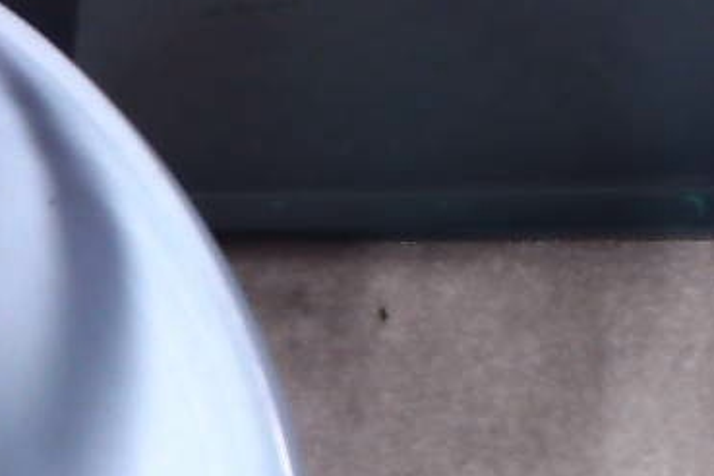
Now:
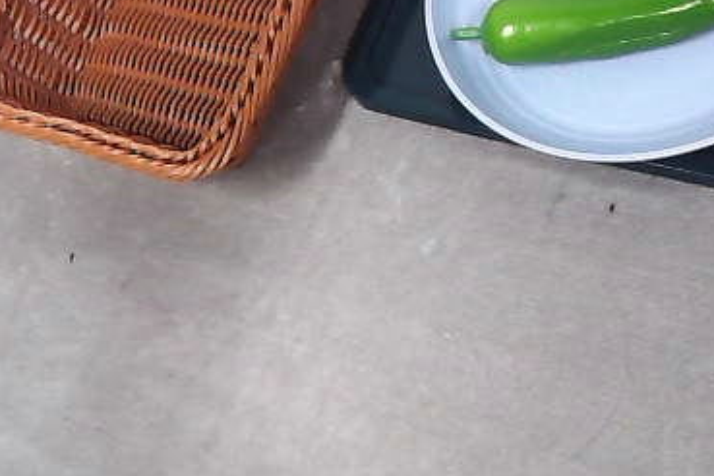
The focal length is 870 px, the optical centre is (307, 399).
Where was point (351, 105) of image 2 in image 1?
out of view
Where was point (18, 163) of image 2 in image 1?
out of view
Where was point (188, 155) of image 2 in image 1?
out of view
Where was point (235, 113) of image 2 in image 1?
out of view
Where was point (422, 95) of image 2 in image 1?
hidden
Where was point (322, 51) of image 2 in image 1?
out of view
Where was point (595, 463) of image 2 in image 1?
out of view
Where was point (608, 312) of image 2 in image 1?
out of view
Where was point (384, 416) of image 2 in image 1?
out of view
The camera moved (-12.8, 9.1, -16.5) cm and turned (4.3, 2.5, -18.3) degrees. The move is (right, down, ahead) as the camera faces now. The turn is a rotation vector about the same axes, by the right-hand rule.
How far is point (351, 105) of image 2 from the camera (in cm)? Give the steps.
Match in image 1: out of view, so can't triangulate
Depth ~ 47.1 cm
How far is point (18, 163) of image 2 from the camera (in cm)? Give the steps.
Match in image 1: out of view, so can't triangulate
Depth ~ 54.9 cm
